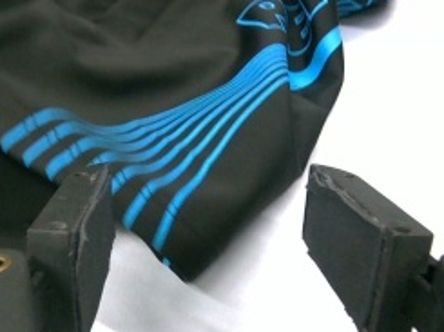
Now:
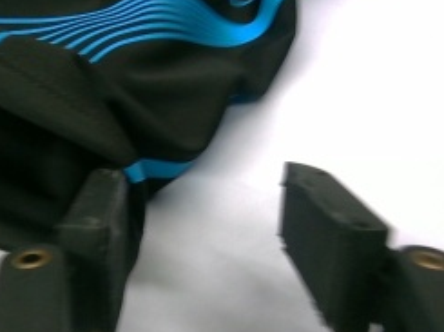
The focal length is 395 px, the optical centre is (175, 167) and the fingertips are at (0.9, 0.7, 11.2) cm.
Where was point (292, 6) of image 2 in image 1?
[340, 59]
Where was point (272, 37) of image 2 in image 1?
[323, 84]
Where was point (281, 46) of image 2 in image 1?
[331, 94]
